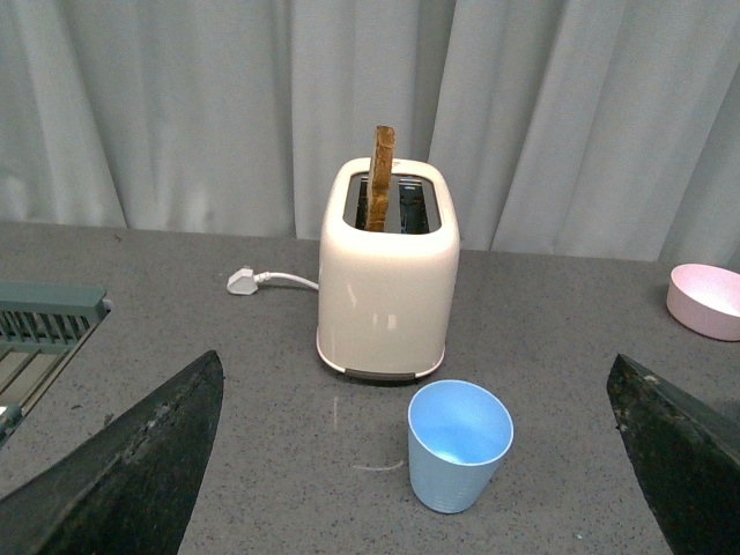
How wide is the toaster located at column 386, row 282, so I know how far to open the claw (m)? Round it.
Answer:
Around 0.13 meters.
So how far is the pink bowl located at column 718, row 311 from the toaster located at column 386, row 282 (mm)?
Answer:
Around 433 millimeters.
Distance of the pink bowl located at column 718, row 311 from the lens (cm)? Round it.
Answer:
Around 55 centimeters.
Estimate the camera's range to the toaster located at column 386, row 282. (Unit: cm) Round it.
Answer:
Around 41 centimeters.
